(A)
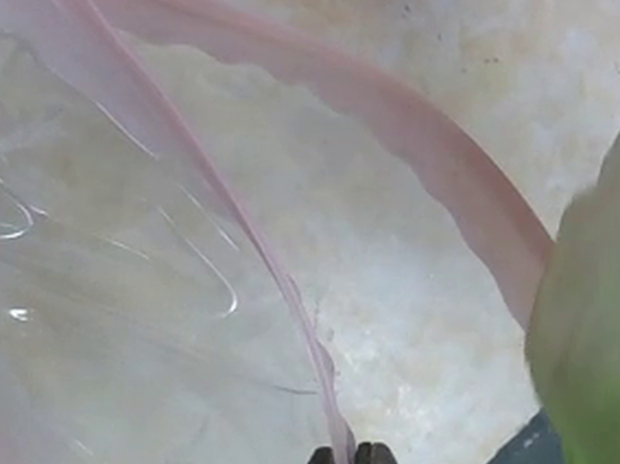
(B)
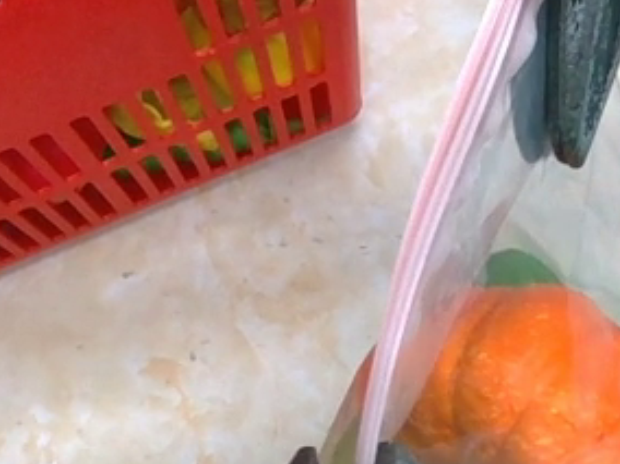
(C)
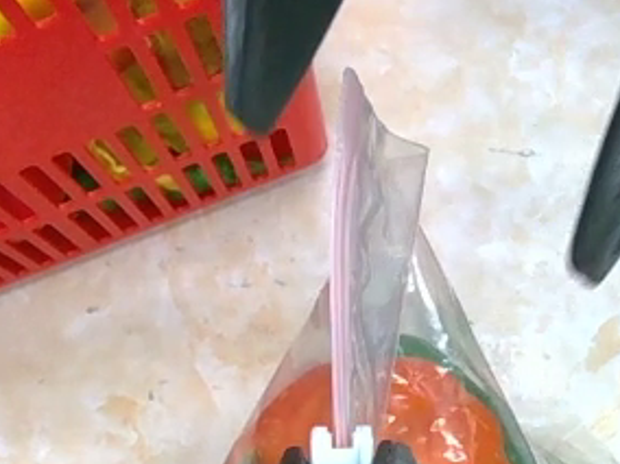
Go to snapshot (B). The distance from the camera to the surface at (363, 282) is 468 mm.
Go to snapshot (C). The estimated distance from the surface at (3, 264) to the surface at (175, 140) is 118 mm.
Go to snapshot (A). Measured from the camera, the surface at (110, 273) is 351 mm away.
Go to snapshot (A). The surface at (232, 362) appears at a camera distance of 368 mm.
